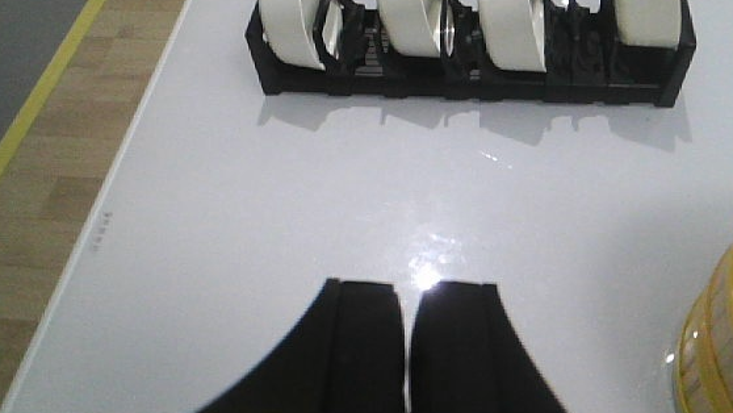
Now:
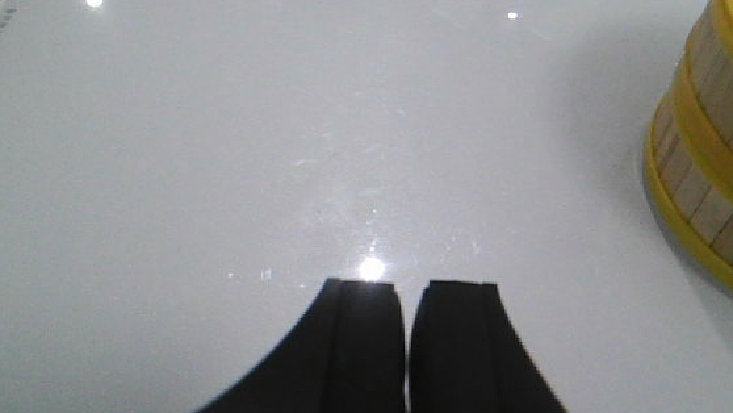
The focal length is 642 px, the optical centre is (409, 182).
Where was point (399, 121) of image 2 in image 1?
hidden
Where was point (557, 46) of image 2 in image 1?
[592, 235]
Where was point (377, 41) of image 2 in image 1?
[426, 235]
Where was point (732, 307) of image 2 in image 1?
out of view
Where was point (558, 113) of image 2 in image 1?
[594, 316]
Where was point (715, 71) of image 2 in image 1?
[728, 350]
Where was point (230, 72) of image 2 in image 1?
[298, 278]
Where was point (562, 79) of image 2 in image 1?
[597, 275]
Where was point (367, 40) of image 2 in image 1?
[417, 234]
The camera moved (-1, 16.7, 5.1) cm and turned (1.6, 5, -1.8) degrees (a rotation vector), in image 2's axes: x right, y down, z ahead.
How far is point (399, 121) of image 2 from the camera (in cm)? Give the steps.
Same point in image 1: hidden, so can't triangulate
Depth ≈ 43.9 cm
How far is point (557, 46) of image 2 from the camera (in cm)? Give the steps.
Same point in image 1: (592, 235)
Lens distortion: small
Corrected for the turn = (592, 235) rotated by (-1.6, -5, 1.8) degrees = (531, 257)
Disparity in y = 257 - 46 = 211 px
Pixels from centre = 257 - 182 = 75 px
Depth = (focal length * move down - pixels from centre * move ahead) / disparity = (642 * 16.7 - 75 * 5.1) / 211 = (10721.4 - 382.5) / 211 = 10338.9 / 211 = 49.0 cm
